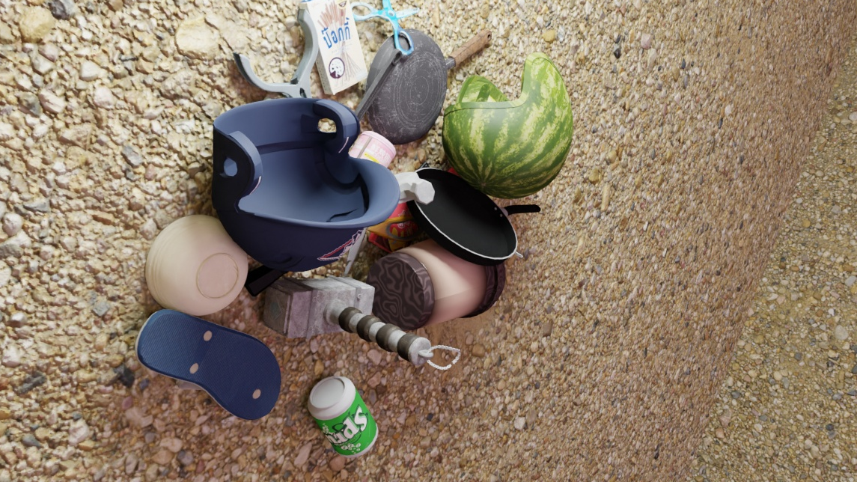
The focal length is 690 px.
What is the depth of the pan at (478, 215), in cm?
126.5
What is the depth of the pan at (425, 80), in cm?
123.4
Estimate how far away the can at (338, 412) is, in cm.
121.0
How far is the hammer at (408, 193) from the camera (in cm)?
109.5
